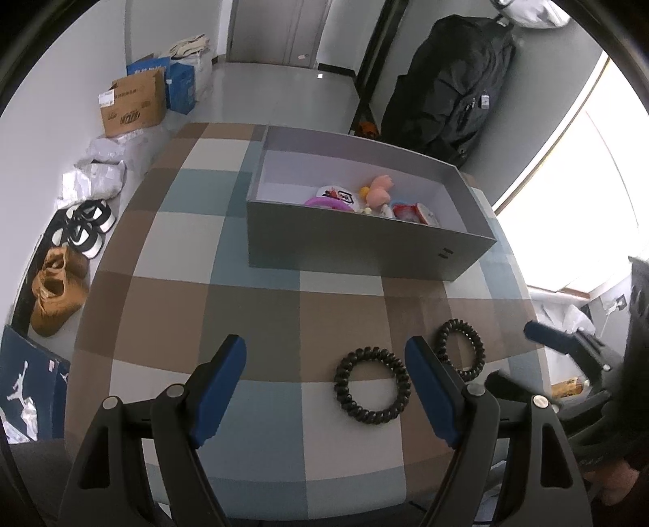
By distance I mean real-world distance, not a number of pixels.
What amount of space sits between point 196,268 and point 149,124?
990mm

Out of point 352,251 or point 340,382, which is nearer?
point 340,382

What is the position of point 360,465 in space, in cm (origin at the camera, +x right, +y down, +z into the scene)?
(2.2, 11.6, 12.0)

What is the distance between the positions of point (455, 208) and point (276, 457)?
24.6 centimetres

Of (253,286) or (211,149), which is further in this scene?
(211,149)

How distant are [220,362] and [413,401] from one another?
130 mm

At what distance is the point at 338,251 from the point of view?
0.164 m

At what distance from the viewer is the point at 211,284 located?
15.9 cm

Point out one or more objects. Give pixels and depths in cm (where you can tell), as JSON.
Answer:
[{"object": "peach plush toy", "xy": [379, 191], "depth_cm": 21.7}, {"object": "pink ring", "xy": [328, 203]}, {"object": "checked tablecloth", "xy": [251, 308], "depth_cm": 15.9}]

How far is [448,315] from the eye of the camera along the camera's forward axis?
19.2 centimetres

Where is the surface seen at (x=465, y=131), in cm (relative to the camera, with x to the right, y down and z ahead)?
(29.3, -30.1, 39.4)

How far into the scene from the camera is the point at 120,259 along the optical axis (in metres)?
0.147

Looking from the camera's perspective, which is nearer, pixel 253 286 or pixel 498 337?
pixel 253 286

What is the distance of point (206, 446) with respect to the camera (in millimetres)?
107

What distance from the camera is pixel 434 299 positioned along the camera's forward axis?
0.643 ft

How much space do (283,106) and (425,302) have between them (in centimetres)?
143.6

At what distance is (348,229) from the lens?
0.476 feet

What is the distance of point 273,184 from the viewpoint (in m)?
0.219
